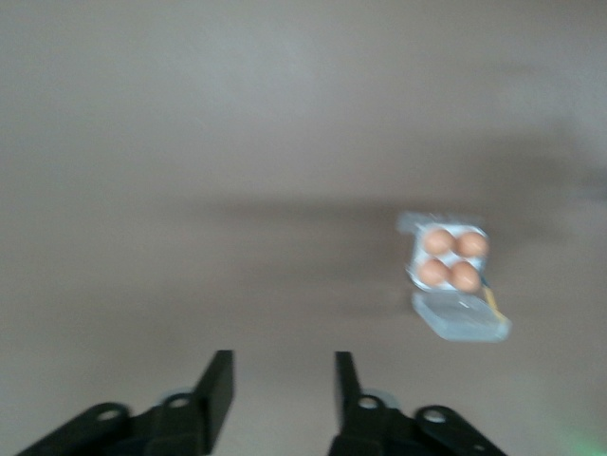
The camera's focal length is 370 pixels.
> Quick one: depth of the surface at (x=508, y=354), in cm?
63.0 cm from the camera.
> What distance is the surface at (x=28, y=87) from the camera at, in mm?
Approximately 452 mm.
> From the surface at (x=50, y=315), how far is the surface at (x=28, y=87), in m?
About 0.313 m, straight-line.
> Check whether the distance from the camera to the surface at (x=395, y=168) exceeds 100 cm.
No
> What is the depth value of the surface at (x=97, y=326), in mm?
Approximately 544 mm.
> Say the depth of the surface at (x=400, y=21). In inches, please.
Depth: 18.6 in.
